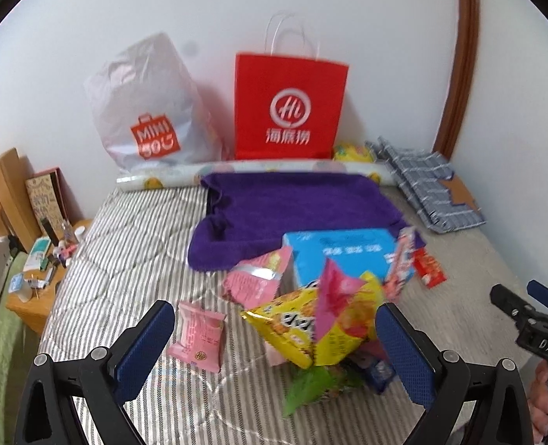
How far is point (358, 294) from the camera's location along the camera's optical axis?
189 millimetres

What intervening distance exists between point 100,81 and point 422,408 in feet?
2.296

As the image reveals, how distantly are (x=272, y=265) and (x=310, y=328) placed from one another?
81mm

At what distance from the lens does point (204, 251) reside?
301 millimetres

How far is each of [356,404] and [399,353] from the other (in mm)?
172

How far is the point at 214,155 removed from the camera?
1.651 feet

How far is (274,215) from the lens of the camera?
16.44 inches

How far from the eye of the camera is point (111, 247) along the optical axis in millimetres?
327

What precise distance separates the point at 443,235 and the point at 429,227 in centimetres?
4.0

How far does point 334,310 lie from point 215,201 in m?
0.285

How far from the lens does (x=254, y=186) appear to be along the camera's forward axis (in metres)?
0.474

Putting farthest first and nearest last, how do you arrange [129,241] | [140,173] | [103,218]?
[140,173], [103,218], [129,241]

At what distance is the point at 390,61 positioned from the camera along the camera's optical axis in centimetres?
51.0

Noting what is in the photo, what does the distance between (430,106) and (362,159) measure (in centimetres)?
36.3

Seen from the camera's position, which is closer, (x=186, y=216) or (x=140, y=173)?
(x=186, y=216)

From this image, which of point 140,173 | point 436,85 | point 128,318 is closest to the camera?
point 128,318

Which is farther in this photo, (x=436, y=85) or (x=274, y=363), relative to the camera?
(x=436, y=85)

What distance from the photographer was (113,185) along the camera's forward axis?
0.610 meters

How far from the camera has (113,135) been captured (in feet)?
1.307

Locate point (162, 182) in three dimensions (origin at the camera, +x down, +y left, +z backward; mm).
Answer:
(-83, 226, -448)

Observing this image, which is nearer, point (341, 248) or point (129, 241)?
point (341, 248)

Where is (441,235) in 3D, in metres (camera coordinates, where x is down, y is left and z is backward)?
(0.024, -0.358, -0.423)

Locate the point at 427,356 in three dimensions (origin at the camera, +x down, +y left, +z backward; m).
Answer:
(0.045, -0.053, -0.061)
